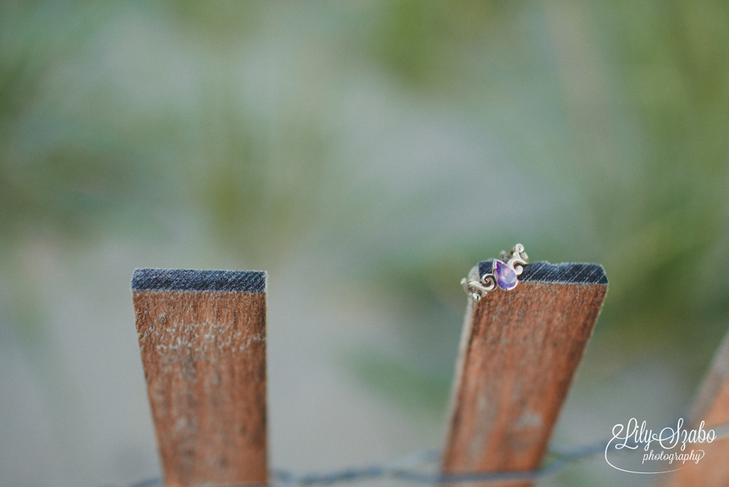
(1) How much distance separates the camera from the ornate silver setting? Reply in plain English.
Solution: I'd estimate 23.3 cm.
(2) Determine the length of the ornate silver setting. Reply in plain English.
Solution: Estimated 2.0 cm.
